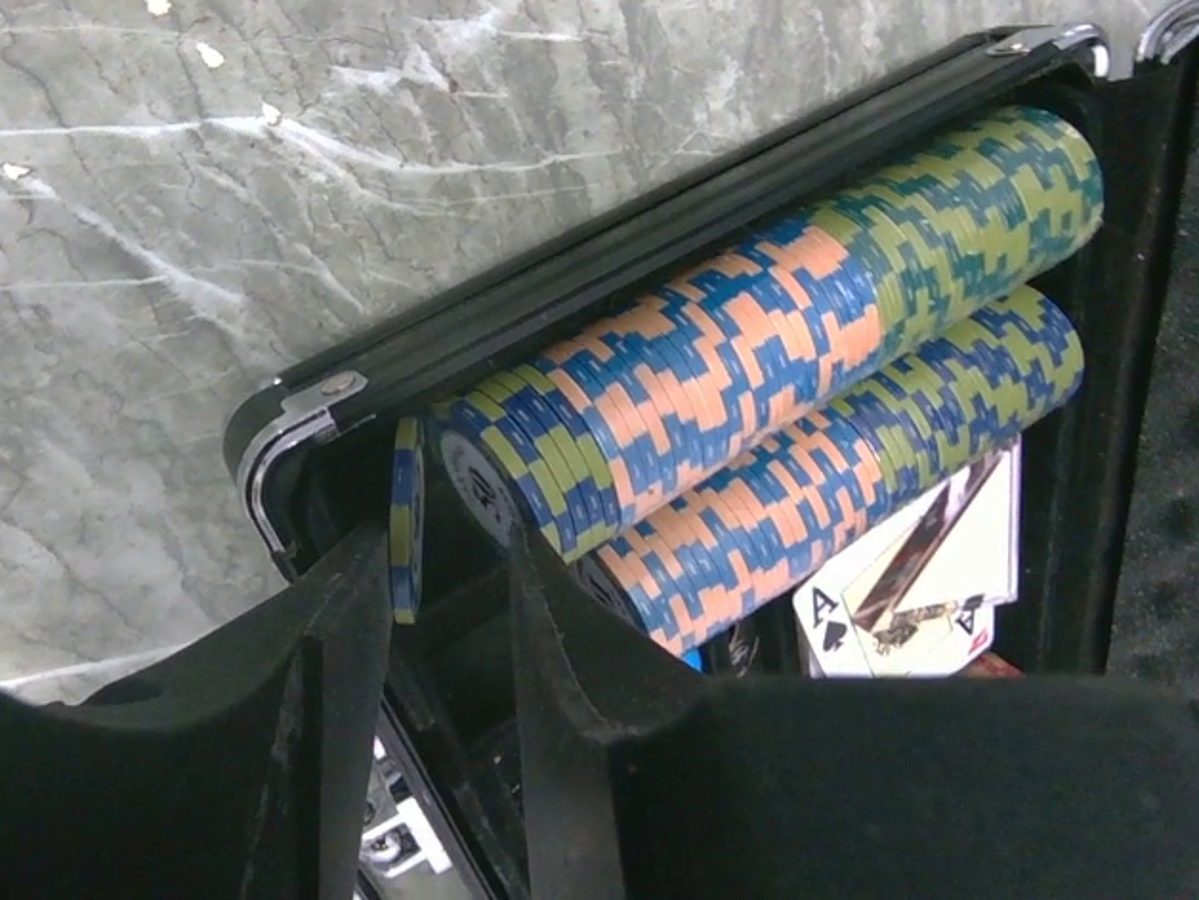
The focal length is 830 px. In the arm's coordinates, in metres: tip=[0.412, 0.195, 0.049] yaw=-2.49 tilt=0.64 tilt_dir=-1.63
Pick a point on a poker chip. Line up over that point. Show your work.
Poker chip: at (409, 430)
Going straight down, the gripper lands at: (417, 509)
Offset right in the image ≈ -0.003 m
Offset up in the image ≈ 0.019 m
Image right, in the arm's axes = (cos(yaw), sin(yaw)) = (cos(-2.49), sin(-2.49)) = (-0.795, -0.606)
Image up, in the arm's axes = (-sin(yaw), cos(yaw)) = (0.606, -0.795)
Move = offset right · image right + offset up · image up = -0.003 · (-0.795, -0.606) + 0.019 · (0.606, -0.795) = (0.014, -0.013) m
New position = tip + move = (0.412, 0.195) + (0.014, -0.013) = (0.426, 0.182) m
Length of the move = √(0.014² + (-0.013)²) = 0.019 m
Lined up before the move (within 0.02 m)? 0.019 < 0.02, so yes
